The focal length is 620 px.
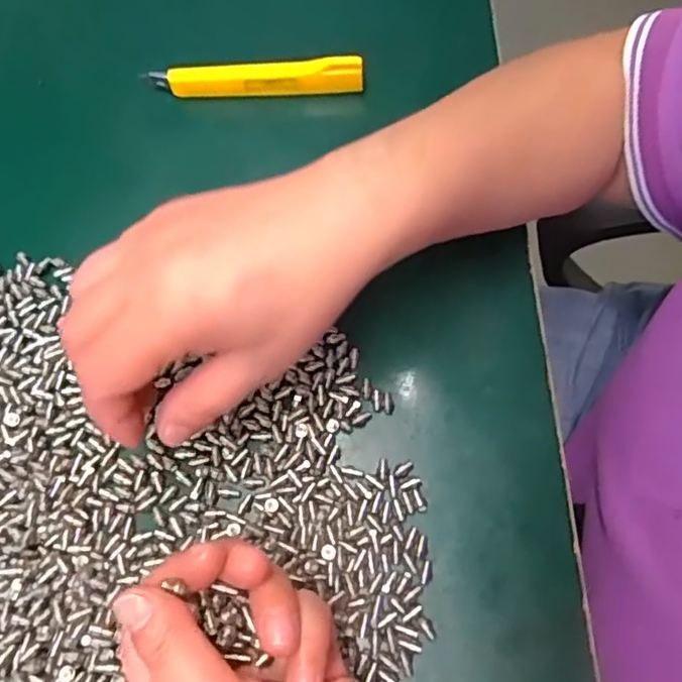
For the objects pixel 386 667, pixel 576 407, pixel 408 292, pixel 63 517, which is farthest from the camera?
pixel 576 407

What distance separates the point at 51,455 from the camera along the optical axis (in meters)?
0.298

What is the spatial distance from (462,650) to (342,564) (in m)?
0.061

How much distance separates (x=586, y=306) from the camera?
0.507 meters

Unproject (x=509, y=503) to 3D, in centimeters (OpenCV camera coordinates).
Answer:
(7.6, 7.3, 27.9)

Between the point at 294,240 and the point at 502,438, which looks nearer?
the point at 294,240

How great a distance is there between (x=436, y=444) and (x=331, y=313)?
0.095 m

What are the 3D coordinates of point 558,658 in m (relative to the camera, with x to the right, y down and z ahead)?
(0.090, 0.131, 0.259)

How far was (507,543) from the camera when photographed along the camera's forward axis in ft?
0.896

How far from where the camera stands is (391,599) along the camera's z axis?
0.880ft

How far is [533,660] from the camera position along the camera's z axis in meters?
0.259

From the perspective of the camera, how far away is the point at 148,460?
296 millimetres

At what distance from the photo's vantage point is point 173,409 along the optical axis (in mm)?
251

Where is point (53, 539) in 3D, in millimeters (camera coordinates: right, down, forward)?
(-129, 89, 281)

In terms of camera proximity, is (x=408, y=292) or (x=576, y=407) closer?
(x=408, y=292)

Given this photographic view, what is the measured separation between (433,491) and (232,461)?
9.4 centimetres

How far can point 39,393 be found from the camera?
0.309 meters

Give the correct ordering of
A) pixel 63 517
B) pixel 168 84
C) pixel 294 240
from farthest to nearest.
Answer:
pixel 168 84
pixel 63 517
pixel 294 240

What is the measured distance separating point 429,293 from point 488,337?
3.7cm

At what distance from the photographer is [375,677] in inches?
10.13

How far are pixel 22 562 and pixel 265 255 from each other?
0.182 m

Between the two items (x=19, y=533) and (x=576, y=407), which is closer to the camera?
(x=19, y=533)

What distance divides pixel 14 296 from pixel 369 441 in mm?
203
